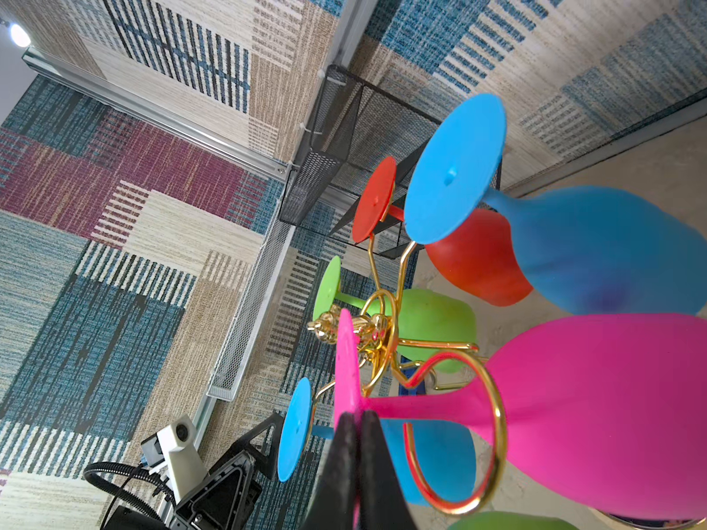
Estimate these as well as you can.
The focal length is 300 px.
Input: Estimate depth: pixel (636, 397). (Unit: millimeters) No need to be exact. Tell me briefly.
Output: Looks like 109 mm.
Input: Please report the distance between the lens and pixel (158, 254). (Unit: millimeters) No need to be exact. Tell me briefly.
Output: It's roughly 661 mm from the lens.
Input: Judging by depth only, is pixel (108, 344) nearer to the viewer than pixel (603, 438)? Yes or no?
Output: no
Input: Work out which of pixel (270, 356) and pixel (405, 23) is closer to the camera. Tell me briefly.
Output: Pixel (405, 23), it seems.
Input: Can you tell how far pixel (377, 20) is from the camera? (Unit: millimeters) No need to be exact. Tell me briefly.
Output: Close to 375 mm.
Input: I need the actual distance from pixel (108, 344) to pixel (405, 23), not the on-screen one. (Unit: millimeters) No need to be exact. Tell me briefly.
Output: About 743 mm.
